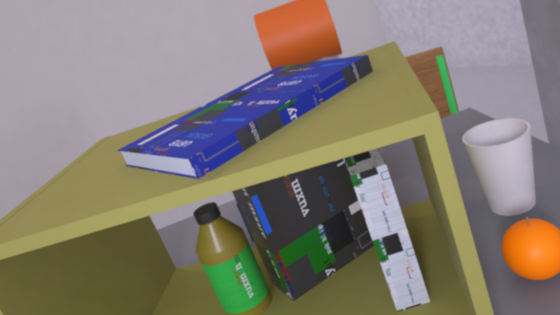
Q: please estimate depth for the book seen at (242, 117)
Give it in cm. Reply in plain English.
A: The depth at the book seen at (242, 117) is 48.5 centimetres.
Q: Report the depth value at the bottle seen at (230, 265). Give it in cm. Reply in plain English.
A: From the look of it, the bottle seen at (230, 265) is 60.8 centimetres from the camera.
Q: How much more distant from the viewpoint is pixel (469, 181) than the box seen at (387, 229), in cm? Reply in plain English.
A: Taking the box seen at (387, 229) as the reference, pixel (469, 181) is farther away by 25.7 centimetres.
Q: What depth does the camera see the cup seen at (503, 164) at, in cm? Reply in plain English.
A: The cup seen at (503, 164) lies at roughly 61.9 centimetres from the camera.
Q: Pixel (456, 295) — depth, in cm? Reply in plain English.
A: In camera coordinates, pixel (456, 295) has a depth of 54.0 centimetres.
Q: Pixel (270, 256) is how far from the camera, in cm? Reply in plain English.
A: The camera sees pixel (270, 256) at a depth of 63.1 centimetres.
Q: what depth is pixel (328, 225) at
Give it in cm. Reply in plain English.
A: Pixel (328, 225) sits 64.3 centimetres from the camera.
